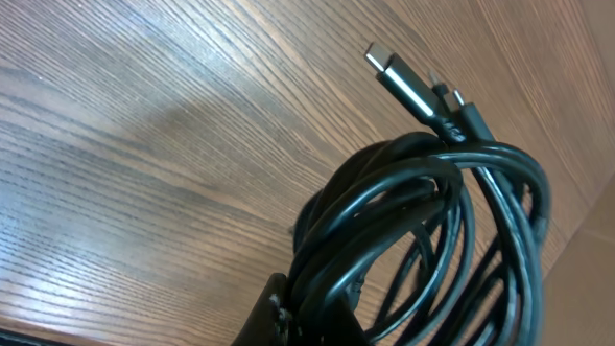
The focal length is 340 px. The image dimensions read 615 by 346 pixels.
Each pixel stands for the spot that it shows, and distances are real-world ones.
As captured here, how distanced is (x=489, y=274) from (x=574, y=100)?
0.641m

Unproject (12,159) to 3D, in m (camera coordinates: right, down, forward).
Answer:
(-0.238, -0.011, 0.272)

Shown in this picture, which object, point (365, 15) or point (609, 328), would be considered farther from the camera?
point (609, 328)

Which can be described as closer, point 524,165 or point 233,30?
point 524,165

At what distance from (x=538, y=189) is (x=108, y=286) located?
1.200ft

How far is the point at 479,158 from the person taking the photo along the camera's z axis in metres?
0.103

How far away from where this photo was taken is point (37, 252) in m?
0.297

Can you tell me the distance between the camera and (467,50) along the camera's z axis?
450mm

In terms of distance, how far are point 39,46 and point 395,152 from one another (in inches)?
11.74

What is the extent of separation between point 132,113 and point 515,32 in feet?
1.671

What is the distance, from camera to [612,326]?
60.5 centimetres

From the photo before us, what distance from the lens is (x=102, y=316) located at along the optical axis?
336mm

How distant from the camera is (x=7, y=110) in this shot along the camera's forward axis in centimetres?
26.3

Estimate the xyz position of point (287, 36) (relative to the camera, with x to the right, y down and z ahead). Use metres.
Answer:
(-0.020, -0.138, 0.341)

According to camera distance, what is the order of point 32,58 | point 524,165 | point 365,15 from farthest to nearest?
point 365,15 > point 32,58 > point 524,165

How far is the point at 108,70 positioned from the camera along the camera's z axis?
284mm

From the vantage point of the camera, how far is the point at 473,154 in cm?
10.3

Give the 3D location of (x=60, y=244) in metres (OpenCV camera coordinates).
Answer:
(-0.222, 0.064, 0.303)

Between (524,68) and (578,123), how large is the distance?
212mm

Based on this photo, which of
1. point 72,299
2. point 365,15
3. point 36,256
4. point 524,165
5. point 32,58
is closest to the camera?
point 524,165

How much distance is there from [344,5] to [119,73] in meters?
0.230

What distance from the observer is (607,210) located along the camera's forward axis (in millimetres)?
703

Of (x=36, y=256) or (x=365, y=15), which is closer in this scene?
(x=36, y=256)
